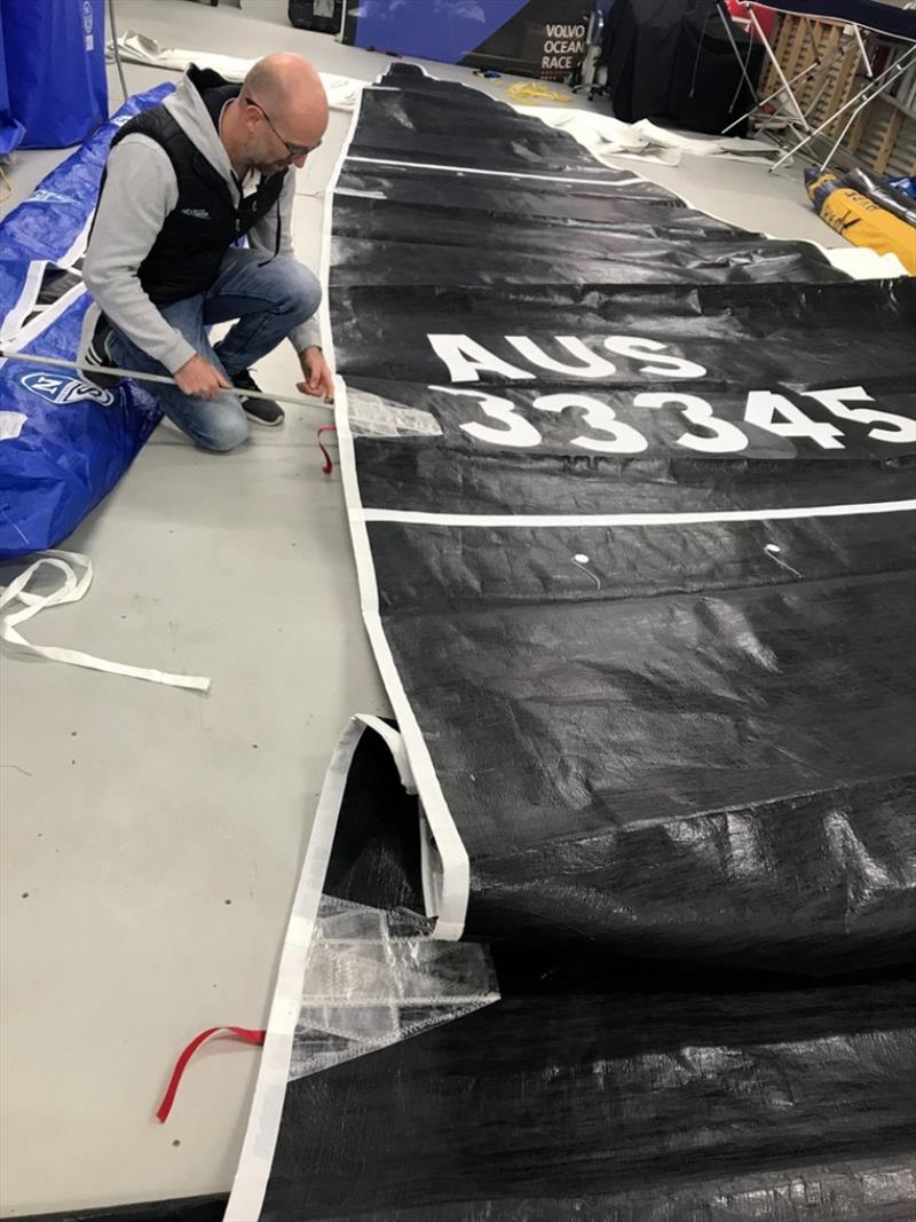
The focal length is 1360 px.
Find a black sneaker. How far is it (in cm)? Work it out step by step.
Position in the image: (101, 356)
Endpoints: (99, 387), (102, 314)
Size in the image = √((102 − 99)² + (387 − 314)²) = 73 px
Physical size ≈ 17.9 cm
Distance = focal length × physical size ÷ size in the image = 1360 × 17.9 ÷ 73 = 333.5 cm
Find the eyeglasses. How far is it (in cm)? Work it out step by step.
Position in the image: (286, 143)
Endpoints: (245, 97), (306, 154)
Size in the image = √((306 − 245)² + (154 − 97)²) = 83 px
Physical size ≈ 17.9 cm
Distance = focal length × physical size ÷ size in the image = 1360 × 17.9 ÷ 83 = 293.3 cm
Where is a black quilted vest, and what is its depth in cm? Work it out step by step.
Position in the image: (196, 205)
Endpoints: (194, 296), (200, 71)
Size in the image = √((200 − 194)² + (296 − 71)²) = 225 px
Physical size ≈ 51.9 cm
Distance = focal length × physical size ÷ size in the image = 1360 × 51.9 ÷ 225 = 313.7 cm
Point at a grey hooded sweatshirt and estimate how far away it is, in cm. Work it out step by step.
Position in the image: (144, 220)
Endpoints: (144, 349), (186, 76)
Size in the image = √((186 − 144)² + (349 − 76)²) = 276 px
Physical size ≈ 60.6 cm
Distance = focal length × physical size ÷ size in the image = 1360 × 60.6 ÷ 276 = 298.6 cm
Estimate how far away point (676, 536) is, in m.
3.226
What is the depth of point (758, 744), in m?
2.632
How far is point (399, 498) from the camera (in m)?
3.217
